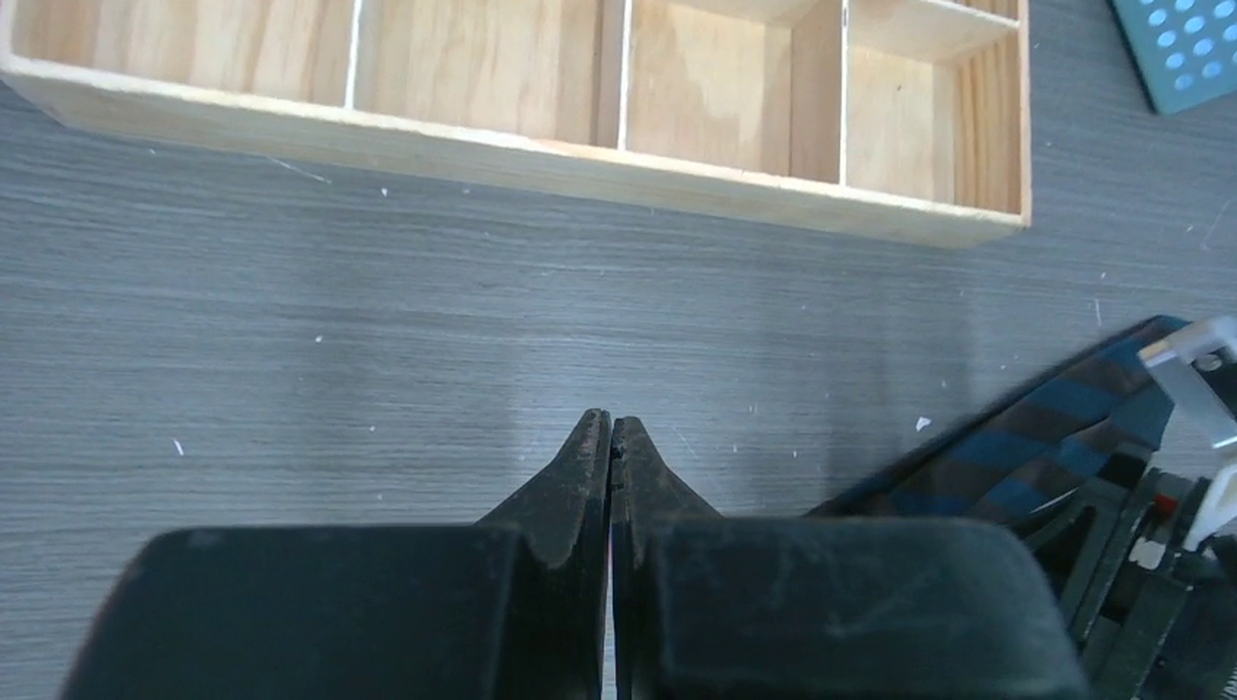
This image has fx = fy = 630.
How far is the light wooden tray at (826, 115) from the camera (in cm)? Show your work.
Real size ≈ 44.3 cm
Edges: (66, 123), (1029, 123)
Size in the image = 1029 - 66 = 963 px
Depth = focal length × real size / size in the image = 630 × 44.3 / 963 = 29.0 cm
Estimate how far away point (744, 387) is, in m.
0.325
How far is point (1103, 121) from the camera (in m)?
0.408
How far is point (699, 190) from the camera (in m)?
0.292
